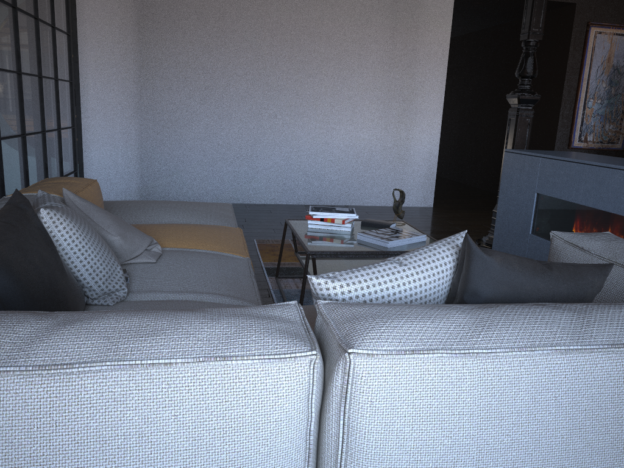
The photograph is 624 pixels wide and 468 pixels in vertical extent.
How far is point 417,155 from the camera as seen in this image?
20.7 feet

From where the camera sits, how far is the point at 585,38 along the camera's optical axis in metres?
6.35

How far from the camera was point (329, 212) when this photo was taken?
9.97 ft

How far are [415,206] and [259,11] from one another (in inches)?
110

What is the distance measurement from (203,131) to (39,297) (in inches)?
181

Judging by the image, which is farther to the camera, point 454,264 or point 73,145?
point 73,145

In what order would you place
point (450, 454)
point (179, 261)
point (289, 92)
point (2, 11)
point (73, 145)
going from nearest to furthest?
1. point (450, 454)
2. point (179, 261)
3. point (2, 11)
4. point (73, 145)
5. point (289, 92)

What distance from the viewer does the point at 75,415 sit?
869mm

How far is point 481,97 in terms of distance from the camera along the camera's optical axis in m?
8.41

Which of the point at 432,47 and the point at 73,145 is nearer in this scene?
the point at 73,145

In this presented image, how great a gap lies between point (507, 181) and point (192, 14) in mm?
3569

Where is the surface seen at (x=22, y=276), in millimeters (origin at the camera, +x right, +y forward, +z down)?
(-747, 1396, 100)

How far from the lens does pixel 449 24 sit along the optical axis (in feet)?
19.8

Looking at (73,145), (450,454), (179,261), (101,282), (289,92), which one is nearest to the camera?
(450,454)

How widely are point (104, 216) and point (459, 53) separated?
8314mm

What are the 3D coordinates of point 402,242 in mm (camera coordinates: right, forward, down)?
(464, 2768, 27)

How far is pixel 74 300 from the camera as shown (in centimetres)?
157

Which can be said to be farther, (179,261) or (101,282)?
(179,261)

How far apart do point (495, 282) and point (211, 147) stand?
16.2 ft

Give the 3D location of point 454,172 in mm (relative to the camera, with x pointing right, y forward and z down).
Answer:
(2456, 9327, -1128)

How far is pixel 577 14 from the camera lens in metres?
6.28

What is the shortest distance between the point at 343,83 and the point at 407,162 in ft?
3.86

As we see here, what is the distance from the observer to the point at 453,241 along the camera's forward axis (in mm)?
1408
